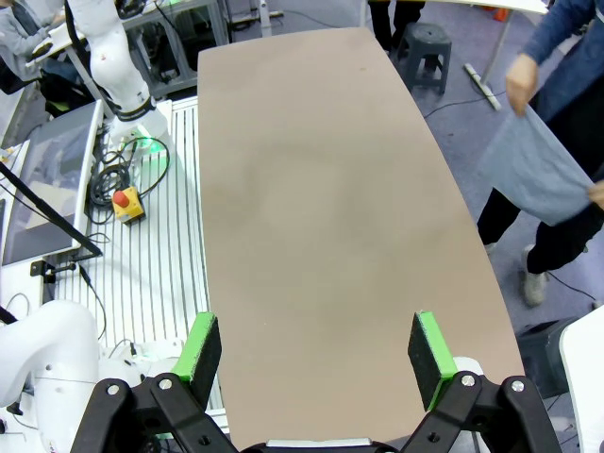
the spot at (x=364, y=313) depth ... 644 millimeters.
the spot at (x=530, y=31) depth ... 2587 millimeters.
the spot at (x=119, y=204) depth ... 829 millimeters.
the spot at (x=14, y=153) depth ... 989 millimeters.
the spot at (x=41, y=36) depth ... 1444 millimeters.
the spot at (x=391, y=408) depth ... 564 millimeters.
